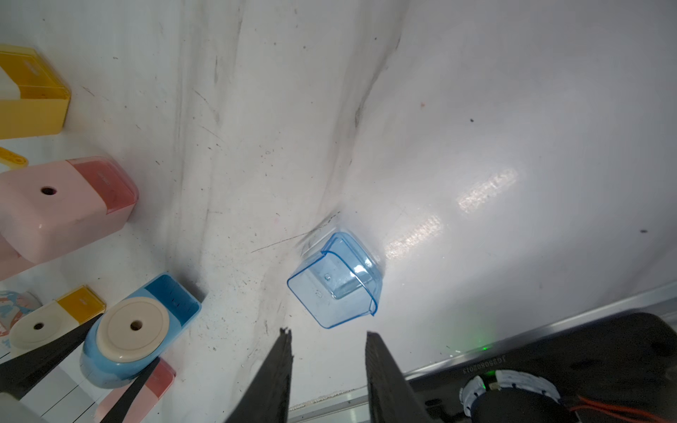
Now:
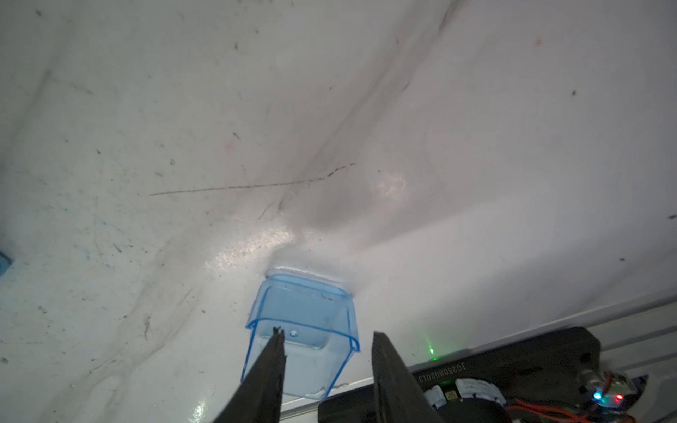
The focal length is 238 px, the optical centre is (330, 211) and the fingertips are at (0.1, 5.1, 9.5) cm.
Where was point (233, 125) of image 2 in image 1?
[275, 209]
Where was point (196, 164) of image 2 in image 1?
[265, 233]
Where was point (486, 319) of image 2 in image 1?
[508, 309]
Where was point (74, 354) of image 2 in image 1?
[239, 345]
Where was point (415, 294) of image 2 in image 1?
[423, 292]
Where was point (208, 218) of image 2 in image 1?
[277, 259]
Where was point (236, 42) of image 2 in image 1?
[266, 173]
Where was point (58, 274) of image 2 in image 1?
[225, 299]
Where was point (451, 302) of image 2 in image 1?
[460, 296]
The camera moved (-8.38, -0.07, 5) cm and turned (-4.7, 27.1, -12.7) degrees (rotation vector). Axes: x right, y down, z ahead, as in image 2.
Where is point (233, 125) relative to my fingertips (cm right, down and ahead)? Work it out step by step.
Match in image 1: (275, 209)
Lens distortion: small
With the camera's turn undone = (275, 209) rotated by (4.7, -27.1, 12.7) degrees = (135, 155)
Parallax in x = 135 - 233 = -98 px
Pixels from centre = 135 - 330 = -195 px
Depth = (focal length * move right - pixels from centre * move ahead) / parallax = (238 * (-8.38) - (-195) * 5) / (-98) = (-1994.44 - (-975)) / (-98) = -1019.44 / (-98) = 10.4 cm
Right of the camera ≈ -4.2 cm
Down from the camera ≈ -3.5 cm
Offset = (right, down, depth) - fingertips = (-4.2, -3.5, 10.4) - (0.1, 5.1, 9.5) = (-4.3, -8.6, 0.9) cm
Between the fingers? no
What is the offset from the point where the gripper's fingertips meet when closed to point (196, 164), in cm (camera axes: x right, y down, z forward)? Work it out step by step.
Match in image 1: (265, 233)
Lens distortion: small
With the camera's turn undone = (265, 233) rotated by (4.7, -27.1, 12.7) degrees = (112, 182)
Parallax in x = 112 - 196 = -84 px
Pixels from centre = 112 - 330 = -218 px
Depth = (focal length * move right - pixels from centre * move ahead) / parallax = (238 * (-8.38) - (-218) * 5) / (-84) = (-1994.44 - (-1090)) / (-84) = -904.44 / (-84) = 10.8 cm
Right of the camera = (x - centre x) * depth / focal length = (196 - 330) * 10.8 / 238 = -6.1 cm
Down from the camera = (y - centre y) * depth / focal length = (164 - 211) * 10.8 / 238 = -2.1 cm
Offset = (right, down, depth) - fingertips = (-6.1, -2.1, 10.8) - (0.1, 5.1, 9.5) = (-6.2, -7.2, 1.3) cm
Between the fingers? no
